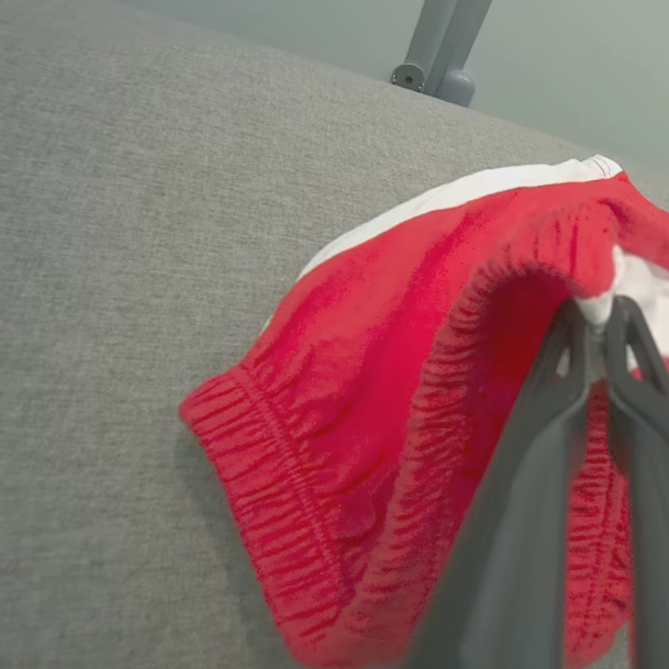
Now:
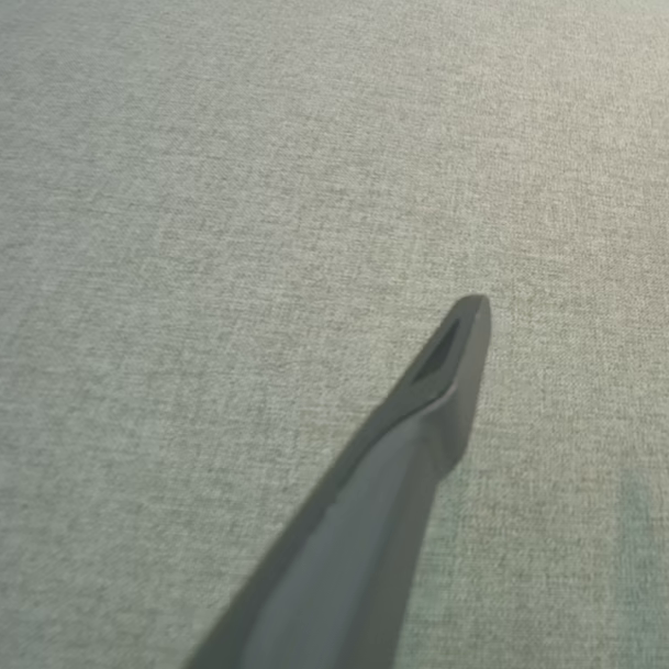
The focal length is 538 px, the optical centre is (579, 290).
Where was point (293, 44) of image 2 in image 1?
out of view
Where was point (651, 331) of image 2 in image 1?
out of view
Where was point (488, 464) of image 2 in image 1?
out of view
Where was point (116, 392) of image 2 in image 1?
out of view
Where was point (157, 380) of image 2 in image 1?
out of view
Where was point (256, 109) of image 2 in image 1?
out of view
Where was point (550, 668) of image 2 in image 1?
out of view
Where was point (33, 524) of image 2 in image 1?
out of view
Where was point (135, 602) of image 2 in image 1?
out of view
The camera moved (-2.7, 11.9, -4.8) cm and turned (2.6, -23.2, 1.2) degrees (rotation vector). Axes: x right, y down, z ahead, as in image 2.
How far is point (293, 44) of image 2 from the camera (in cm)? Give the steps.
Match in image 1: out of view, so can't triangulate
Depth by eye ≈ 21.5 cm
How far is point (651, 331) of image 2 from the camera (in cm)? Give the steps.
Match in image 1: out of view, so can't triangulate
Depth by eye ≈ 16.0 cm
